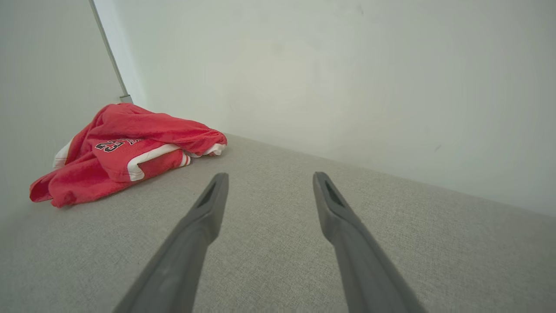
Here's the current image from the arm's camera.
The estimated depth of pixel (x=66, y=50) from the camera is 73.5 cm.
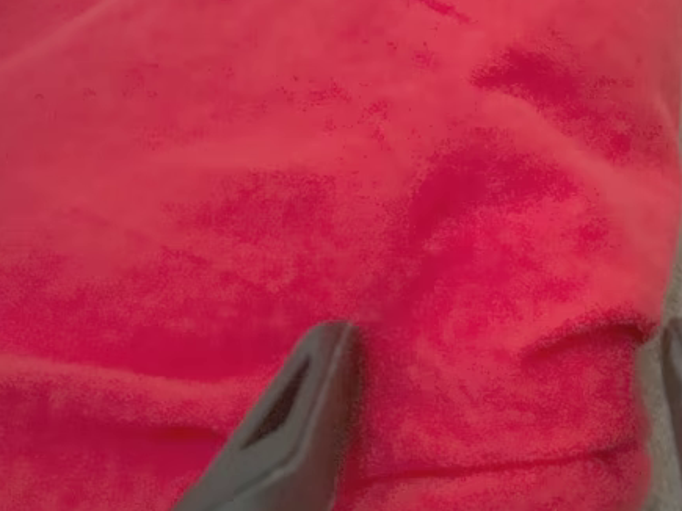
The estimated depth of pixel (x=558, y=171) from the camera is 9.3 cm.
